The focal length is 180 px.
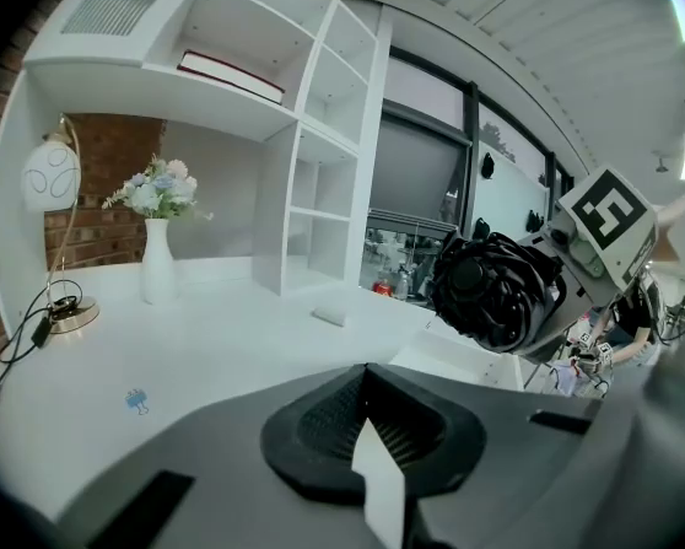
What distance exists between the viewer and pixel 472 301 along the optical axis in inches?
3.64

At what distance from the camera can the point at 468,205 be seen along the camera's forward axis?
48.17 inches

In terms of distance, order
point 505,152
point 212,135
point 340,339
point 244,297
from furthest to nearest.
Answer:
point 505,152, point 212,135, point 244,297, point 340,339

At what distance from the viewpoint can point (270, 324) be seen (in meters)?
0.367

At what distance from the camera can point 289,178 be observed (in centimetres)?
45.4

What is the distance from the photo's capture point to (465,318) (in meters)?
0.095

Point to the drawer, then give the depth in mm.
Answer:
(480, 364), 390 mm

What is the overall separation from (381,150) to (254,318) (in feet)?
4.279

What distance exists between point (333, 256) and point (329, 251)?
0.095 feet

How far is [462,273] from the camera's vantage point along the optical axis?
0.332 ft

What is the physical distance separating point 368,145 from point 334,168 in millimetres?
274

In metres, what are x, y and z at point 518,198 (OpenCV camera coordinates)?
(1.894, -0.832, 1.407)

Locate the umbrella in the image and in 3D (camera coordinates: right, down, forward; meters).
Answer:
(495, 291), at (0.084, 0.010, 0.083)

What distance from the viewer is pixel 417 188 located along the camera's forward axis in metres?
1.248

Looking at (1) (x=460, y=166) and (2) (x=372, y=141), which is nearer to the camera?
(2) (x=372, y=141)

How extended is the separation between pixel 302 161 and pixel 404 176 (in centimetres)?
83.9

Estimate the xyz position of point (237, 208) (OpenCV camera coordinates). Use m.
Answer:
(-0.509, -0.314, 0.811)

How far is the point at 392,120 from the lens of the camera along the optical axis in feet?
3.538

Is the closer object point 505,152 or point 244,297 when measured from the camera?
point 244,297
